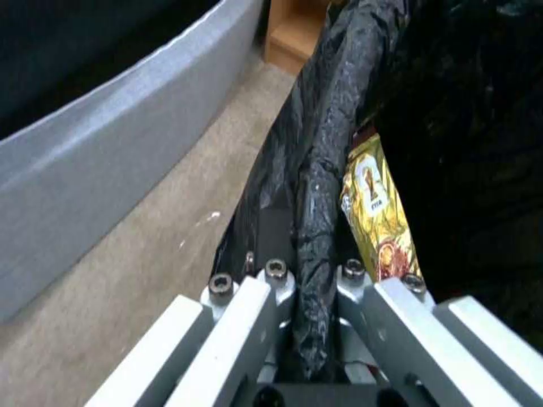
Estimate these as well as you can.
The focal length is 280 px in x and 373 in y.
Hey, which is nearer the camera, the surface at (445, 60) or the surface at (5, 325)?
The surface at (445, 60).
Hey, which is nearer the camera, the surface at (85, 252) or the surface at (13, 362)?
The surface at (13, 362).
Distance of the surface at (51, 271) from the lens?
~0.403 m.
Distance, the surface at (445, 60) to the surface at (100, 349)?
~0.474 m.
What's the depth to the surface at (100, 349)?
~0.389 m.
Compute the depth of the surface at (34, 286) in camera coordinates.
~0.390 m.
